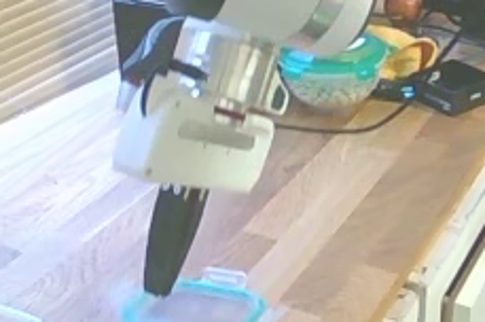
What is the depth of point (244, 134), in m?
0.756
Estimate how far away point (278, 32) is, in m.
0.614
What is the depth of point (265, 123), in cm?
77.0
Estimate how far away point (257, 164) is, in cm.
78.8
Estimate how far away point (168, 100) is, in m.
0.633
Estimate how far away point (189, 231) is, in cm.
72.8
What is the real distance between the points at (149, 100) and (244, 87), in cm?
8.9
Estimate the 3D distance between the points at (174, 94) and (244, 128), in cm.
13.0
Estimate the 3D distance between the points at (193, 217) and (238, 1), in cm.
22.5
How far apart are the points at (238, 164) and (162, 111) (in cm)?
14.4
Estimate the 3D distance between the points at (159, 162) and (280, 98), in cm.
16.2
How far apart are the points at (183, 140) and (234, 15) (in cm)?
12.2
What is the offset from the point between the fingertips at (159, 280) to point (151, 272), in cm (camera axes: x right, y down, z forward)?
-0.7, -0.8, -0.6
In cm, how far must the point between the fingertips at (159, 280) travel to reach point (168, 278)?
1.3
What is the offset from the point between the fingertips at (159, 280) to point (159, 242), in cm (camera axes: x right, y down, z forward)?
0.1, -3.5, -1.3
